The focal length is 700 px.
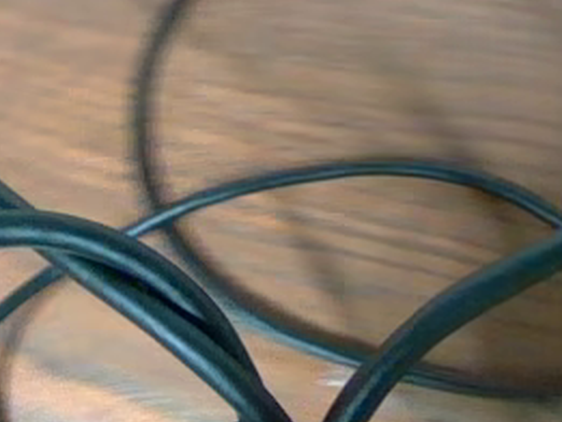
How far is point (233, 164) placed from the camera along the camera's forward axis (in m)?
0.217

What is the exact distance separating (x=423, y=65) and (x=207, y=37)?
7.0cm

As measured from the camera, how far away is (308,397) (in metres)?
0.194

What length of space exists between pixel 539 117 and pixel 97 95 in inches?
5.44

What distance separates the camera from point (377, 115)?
0.219 metres

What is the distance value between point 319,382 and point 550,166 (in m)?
0.094

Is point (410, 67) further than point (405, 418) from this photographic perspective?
Yes

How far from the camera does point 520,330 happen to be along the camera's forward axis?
19.6 cm

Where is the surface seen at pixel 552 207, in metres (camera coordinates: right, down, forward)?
(0.079, -0.001, 0.205)

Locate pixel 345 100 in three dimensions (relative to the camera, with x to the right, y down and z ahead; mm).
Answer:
(20, -34, 222)

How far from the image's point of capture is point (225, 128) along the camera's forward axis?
221 millimetres

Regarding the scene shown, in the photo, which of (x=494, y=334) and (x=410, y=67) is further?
(x=410, y=67)

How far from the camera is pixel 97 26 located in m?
0.236

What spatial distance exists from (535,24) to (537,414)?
0.120m

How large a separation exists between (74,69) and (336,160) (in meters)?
0.091

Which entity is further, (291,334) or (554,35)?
(554,35)

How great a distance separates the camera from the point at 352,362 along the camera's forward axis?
0.646ft

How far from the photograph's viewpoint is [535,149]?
213 mm

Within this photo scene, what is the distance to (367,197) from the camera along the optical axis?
8.32 inches

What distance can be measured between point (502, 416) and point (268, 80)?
0.403ft

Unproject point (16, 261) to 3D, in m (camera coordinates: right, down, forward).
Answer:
(-0.081, 0.016, 0.212)
